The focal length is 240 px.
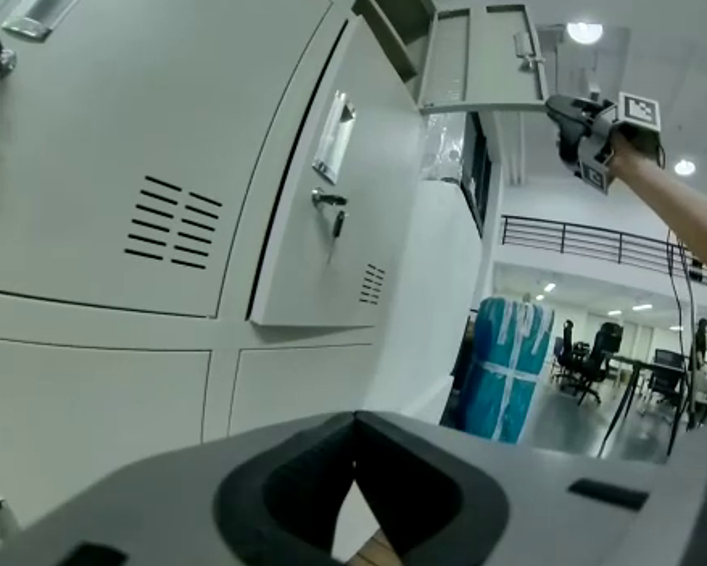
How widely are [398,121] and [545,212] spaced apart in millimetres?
6341

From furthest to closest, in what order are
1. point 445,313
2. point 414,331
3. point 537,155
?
point 537,155 > point 445,313 > point 414,331

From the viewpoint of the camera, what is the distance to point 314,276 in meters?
0.27

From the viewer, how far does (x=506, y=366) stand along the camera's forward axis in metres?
1.22

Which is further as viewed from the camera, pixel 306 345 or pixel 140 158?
pixel 306 345

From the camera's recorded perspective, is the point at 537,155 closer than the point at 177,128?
No

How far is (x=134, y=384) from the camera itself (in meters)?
0.15

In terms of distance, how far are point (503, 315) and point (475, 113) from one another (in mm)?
4473

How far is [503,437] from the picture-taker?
1163mm

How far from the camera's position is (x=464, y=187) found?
10.842 feet

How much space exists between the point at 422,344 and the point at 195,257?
45.7 centimetres

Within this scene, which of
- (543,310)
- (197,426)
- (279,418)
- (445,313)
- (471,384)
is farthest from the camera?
(471,384)

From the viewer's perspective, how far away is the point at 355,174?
29.9cm

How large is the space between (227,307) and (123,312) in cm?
9.0

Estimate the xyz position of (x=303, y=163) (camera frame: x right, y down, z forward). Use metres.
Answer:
(-0.050, -0.120, 0.229)

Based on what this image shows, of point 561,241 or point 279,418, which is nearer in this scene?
point 279,418

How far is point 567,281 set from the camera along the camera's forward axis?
4.51m

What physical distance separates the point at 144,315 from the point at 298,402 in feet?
0.74

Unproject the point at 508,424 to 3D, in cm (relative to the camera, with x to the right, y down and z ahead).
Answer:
(92.3, 83.5, 117.1)

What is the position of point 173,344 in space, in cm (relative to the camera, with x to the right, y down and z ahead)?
(-15.1, 5.0, 17.2)

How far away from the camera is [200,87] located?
0.485 feet

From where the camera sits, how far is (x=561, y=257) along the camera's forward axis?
4473 millimetres

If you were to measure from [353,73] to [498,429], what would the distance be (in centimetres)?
169.9
